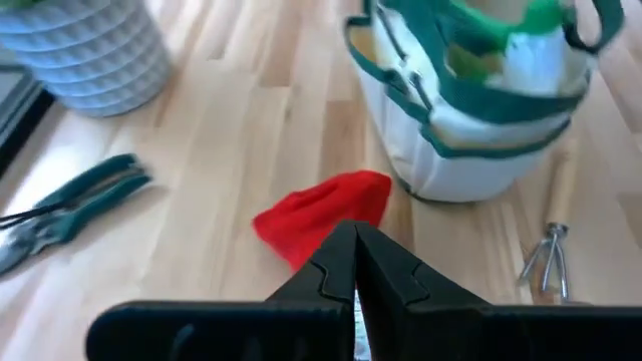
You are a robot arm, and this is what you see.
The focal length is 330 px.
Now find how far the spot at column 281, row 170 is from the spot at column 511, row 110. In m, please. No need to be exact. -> approx. 0.21 metres
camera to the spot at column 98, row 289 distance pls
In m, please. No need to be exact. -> approx. 0.27 metres
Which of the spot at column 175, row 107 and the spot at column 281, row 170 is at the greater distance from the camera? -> the spot at column 175, row 107
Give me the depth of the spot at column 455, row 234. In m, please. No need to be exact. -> approx. 0.28 metres
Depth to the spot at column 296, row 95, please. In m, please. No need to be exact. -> approx. 0.37 metres
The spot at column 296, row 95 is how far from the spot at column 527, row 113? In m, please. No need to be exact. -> approx. 0.25 metres
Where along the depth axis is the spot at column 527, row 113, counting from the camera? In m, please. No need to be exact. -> approx. 0.17 metres
